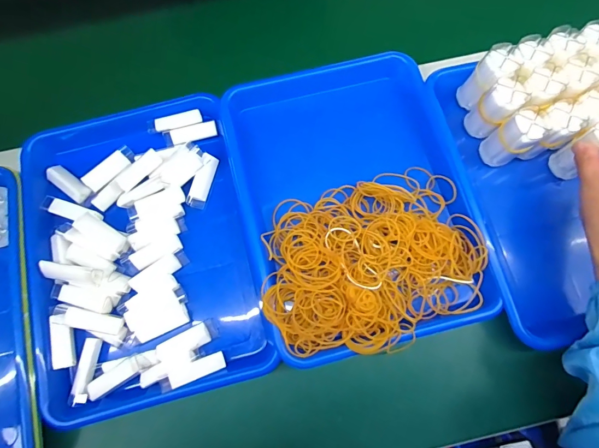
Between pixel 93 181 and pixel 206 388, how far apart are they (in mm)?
273

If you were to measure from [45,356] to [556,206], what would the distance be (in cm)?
59.7

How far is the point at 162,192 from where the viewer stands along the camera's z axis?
39.5 cm

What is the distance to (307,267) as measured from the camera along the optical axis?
371 mm

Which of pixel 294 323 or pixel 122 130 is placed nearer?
pixel 294 323

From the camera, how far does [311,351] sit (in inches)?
13.75

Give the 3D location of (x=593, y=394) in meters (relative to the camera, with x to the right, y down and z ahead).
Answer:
(0.252, 0.147, 0.300)

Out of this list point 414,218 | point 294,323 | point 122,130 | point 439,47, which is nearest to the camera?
point 294,323

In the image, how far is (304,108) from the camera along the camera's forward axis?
1.480 ft

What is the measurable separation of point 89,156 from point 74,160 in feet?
0.06

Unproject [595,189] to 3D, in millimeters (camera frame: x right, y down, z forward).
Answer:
(283, -33, 339)

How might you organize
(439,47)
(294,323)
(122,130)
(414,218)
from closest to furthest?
(294,323), (414,218), (122,130), (439,47)

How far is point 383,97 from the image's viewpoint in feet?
1.47

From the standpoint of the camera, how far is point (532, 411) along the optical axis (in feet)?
1.17

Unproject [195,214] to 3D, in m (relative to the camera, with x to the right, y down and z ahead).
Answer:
(-0.124, -0.011, 0.410)

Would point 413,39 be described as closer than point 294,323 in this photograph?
No

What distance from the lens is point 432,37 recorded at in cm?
81.6

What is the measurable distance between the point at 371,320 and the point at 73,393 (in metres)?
0.31

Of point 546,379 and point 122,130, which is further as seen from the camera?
point 122,130

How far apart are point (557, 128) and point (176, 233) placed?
1.387ft

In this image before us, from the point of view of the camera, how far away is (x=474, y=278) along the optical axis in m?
0.38

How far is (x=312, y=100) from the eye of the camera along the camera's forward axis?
451mm

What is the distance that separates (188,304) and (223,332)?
5.0 cm
